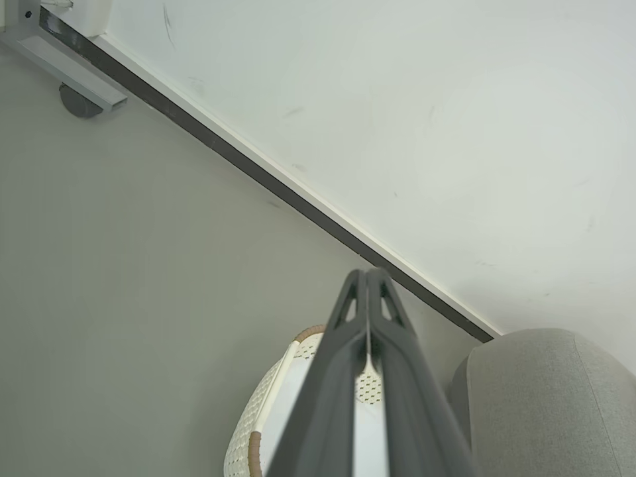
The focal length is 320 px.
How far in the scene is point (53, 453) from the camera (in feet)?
1.193

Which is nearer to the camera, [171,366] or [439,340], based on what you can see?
[171,366]

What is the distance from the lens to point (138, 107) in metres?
0.716

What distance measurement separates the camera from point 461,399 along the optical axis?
2.017 ft

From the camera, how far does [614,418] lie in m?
0.413

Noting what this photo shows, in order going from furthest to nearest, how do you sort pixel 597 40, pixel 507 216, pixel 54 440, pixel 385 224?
pixel 385 224
pixel 507 216
pixel 597 40
pixel 54 440

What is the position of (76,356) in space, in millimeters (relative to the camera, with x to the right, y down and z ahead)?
(-297, 146, 426)

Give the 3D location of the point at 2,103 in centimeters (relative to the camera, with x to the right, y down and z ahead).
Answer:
(-49.8, -21.5, 56.1)

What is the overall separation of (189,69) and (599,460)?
953 mm

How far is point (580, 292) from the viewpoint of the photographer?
2.406 ft

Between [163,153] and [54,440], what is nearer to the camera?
[54,440]

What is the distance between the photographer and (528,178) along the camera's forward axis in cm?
61.0

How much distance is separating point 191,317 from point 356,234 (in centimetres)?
42.3

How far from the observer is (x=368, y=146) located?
66.8cm

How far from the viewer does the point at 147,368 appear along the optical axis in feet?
1.497

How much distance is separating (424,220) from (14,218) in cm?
70.8

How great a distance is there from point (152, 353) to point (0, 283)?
0.196 meters

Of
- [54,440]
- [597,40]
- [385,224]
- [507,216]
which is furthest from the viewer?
[385,224]

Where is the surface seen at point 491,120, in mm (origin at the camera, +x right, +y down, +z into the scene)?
(322, -220, 569)

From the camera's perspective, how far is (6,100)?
56.8 centimetres

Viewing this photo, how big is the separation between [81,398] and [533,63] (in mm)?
804

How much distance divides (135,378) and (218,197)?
0.370 metres

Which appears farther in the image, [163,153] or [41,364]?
[163,153]
